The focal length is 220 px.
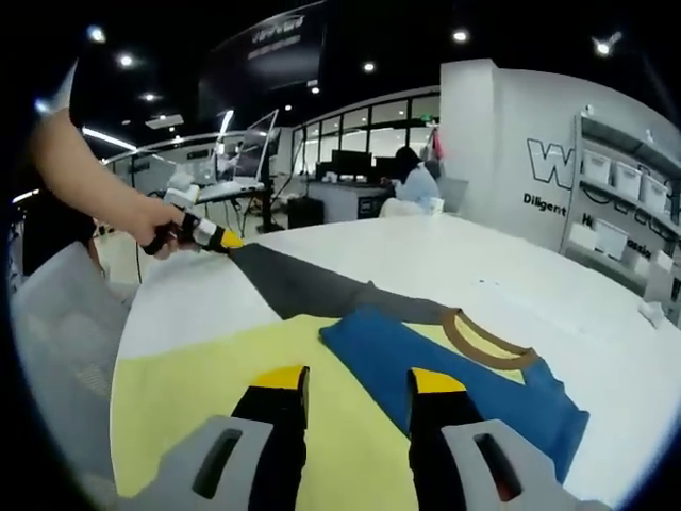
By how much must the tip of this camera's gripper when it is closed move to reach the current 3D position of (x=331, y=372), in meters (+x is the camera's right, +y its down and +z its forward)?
(-0.032, 0.044, 0.068)

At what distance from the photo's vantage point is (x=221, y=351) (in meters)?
0.201

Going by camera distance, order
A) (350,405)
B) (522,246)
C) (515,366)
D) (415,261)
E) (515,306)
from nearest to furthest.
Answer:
(350,405), (515,366), (515,306), (415,261), (522,246)

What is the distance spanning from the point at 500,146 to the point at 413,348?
2662 mm

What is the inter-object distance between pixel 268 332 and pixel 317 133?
6.378 metres

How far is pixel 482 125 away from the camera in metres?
1.761

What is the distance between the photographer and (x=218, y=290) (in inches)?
12.28

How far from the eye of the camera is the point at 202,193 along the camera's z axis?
1.919 feet

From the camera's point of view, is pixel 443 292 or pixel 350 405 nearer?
pixel 350 405

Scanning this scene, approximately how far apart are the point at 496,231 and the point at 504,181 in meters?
1.742

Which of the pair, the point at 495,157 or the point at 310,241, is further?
the point at 495,157

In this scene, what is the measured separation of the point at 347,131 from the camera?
4466mm

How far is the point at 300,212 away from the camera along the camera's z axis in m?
2.646

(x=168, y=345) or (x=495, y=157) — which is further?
(x=495, y=157)

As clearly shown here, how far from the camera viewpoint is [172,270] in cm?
35.6

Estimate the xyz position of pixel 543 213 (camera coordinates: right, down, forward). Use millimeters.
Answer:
(1986, -560, 1683)

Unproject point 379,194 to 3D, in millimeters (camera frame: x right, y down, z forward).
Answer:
(267, -737, 2196)

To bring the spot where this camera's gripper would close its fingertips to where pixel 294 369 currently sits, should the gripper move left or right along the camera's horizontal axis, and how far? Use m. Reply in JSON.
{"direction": "left", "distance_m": 0.040}

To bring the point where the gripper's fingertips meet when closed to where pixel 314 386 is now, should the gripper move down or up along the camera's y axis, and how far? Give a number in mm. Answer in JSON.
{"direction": "down", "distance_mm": 51}

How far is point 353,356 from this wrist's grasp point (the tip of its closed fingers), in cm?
9.2

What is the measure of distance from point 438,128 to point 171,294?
2.865m

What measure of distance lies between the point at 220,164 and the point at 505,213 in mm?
6546

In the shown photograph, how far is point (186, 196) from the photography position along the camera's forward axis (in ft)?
0.985

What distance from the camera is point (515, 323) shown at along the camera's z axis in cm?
26.1

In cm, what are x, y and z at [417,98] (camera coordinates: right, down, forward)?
(108.2, -282.4, 288.9)

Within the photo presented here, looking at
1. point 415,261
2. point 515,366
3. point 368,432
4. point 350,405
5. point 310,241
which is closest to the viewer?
point 368,432

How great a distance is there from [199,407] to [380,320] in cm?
22.0
